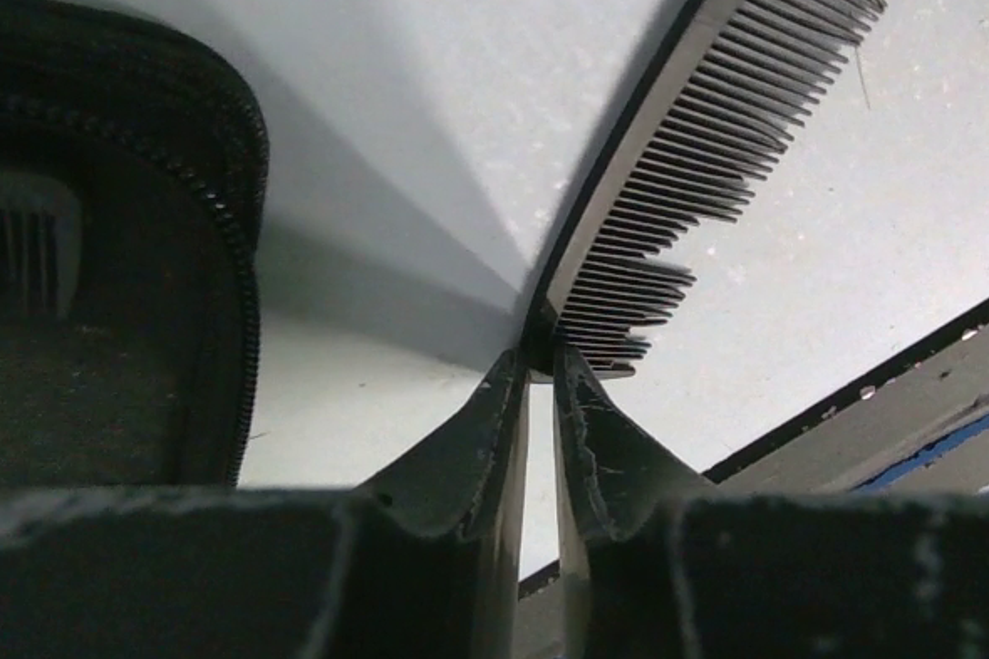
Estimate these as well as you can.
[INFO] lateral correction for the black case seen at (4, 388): left
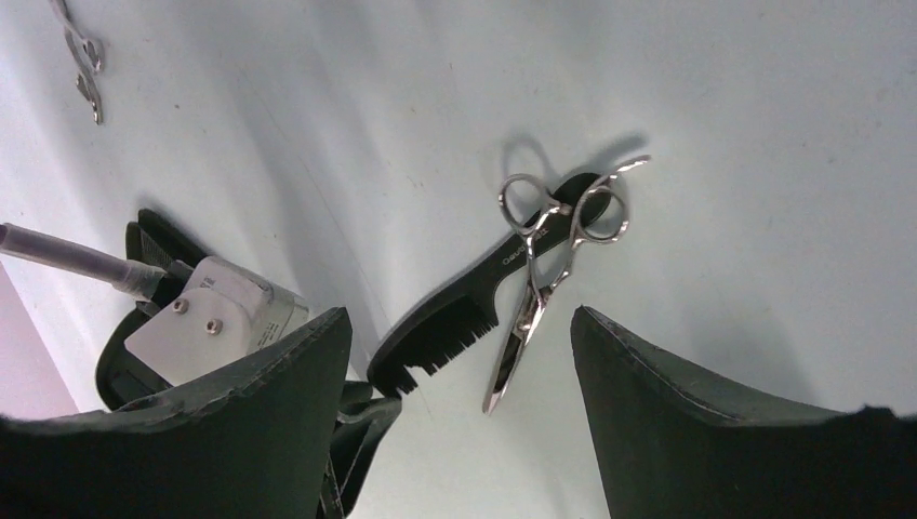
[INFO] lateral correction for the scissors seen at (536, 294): right
